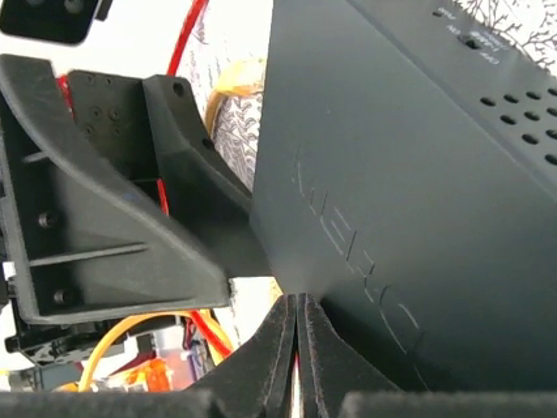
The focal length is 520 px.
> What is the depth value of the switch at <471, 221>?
Approximately 3.2 in.
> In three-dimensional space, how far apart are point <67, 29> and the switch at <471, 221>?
About 8.7 in, straight-line.
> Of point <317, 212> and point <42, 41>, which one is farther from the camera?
I'd go with point <42, 41>.
